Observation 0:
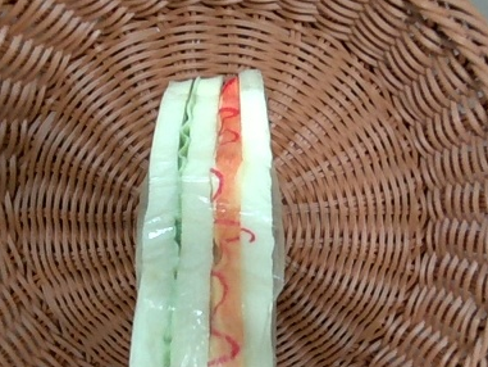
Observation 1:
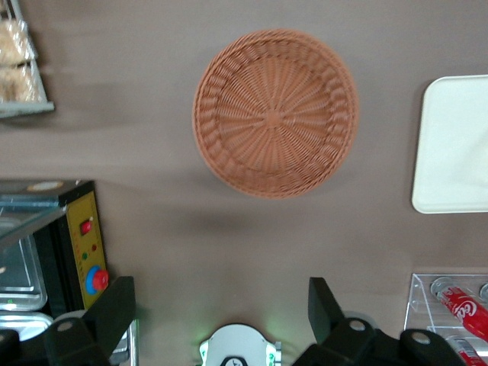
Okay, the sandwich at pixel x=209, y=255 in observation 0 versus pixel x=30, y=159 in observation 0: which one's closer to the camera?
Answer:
The sandwich at pixel x=209, y=255 in observation 0
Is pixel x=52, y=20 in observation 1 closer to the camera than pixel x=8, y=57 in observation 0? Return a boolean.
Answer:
False
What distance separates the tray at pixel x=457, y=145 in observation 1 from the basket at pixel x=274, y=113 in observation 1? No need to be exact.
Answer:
About 36cm
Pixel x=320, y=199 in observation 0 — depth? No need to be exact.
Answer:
About 26cm
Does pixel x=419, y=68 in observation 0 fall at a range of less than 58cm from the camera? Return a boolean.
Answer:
True
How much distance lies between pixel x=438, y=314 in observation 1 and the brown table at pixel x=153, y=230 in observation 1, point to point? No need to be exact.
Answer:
About 68cm
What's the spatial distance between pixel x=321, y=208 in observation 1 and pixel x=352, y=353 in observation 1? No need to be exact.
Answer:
About 55cm
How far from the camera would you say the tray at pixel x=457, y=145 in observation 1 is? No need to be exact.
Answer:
About 57cm
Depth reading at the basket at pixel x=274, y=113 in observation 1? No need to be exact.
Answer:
About 56cm
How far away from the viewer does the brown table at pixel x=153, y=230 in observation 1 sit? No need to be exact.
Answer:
About 66cm
